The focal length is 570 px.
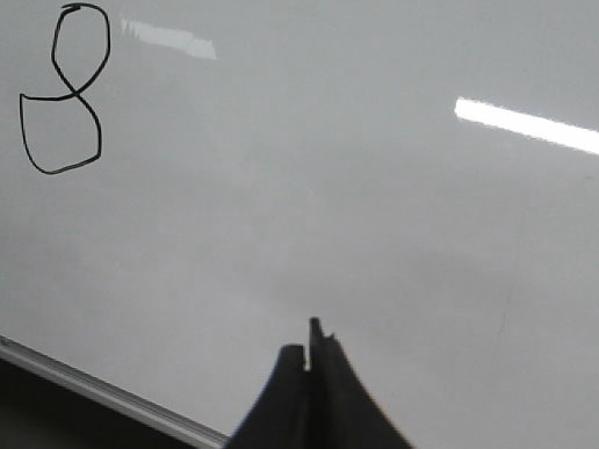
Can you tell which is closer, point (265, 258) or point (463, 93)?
point (463, 93)

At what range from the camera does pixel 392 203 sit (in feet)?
1.175

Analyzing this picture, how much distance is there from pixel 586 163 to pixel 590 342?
0.103m

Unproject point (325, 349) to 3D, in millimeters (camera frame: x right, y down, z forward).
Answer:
(5, 24, 108)

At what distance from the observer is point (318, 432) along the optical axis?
0.293ft

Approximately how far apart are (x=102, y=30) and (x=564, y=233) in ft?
1.102

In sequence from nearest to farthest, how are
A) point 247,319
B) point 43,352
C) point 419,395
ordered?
point 419,395 < point 247,319 < point 43,352

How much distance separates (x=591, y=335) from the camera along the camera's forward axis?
1.077ft

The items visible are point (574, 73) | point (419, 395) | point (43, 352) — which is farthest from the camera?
point (43, 352)

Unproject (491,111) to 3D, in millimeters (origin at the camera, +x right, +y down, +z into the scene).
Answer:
(112, -65, 334)

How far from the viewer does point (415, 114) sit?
1.142 ft

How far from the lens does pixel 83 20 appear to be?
0.417 meters

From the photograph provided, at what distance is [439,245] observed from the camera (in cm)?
35.1

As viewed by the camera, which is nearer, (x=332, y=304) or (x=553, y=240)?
(x=553, y=240)

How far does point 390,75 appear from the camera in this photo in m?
0.350

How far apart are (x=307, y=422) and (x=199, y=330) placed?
339 millimetres

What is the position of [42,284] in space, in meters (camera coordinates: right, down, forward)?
(-0.203, 0.048, 0.456)

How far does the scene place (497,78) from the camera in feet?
1.087

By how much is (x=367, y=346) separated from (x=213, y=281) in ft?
0.385

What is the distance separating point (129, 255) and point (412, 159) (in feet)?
0.718

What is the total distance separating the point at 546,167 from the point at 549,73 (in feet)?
0.171

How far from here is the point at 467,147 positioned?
1.117 feet
